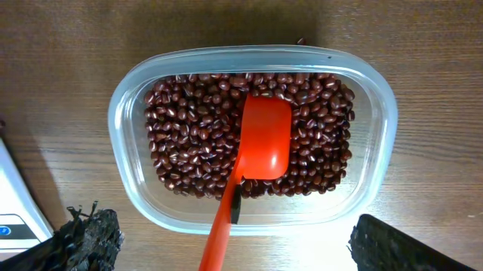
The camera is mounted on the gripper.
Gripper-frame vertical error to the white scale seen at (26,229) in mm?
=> Shift 119 mm down to line up.
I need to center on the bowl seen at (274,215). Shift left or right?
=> Hmm, right.
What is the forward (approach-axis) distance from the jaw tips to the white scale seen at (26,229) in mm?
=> About 111 mm.
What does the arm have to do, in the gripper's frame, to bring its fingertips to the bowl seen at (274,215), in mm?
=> Go 25 mm right, 54 mm down and 63 mm forward.
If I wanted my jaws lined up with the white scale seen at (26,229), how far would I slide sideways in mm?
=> Something like 217 mm left.
